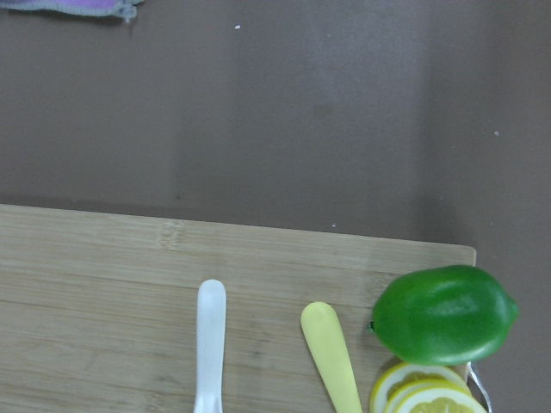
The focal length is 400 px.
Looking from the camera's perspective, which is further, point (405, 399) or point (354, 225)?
point (354, 225)

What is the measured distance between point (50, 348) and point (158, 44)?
0.215m

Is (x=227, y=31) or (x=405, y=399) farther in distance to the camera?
(x=227, y=31)

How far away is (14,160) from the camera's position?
283 millimetres

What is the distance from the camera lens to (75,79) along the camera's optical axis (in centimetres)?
28.0

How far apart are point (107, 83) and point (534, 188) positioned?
0.951 ft

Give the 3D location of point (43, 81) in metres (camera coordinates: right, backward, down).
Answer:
(-0.166, -0.283, -0.088)

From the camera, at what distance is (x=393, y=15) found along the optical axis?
0.850 ft

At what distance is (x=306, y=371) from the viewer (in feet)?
0.788

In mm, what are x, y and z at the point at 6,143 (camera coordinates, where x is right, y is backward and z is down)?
(-194, -284, -44)

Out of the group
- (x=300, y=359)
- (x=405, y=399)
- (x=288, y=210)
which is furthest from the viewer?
(x=288, y=210)

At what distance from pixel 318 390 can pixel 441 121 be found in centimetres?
18.3

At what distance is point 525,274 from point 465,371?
71 millimetres

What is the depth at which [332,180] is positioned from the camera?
26.0cm

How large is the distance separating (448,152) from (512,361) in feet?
0.445

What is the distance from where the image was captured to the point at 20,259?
0.858 ft

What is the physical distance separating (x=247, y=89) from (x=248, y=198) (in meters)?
0.073

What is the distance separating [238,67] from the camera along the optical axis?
0.881 ft

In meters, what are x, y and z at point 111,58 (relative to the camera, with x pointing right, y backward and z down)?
(-0.115, -0.278, -0.103)

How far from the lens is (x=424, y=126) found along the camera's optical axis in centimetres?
25.5

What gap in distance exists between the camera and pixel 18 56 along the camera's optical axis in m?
0.286

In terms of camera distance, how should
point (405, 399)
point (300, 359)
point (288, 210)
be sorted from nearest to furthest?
point (405, 399) → point (300, 359) → point (288, 210)
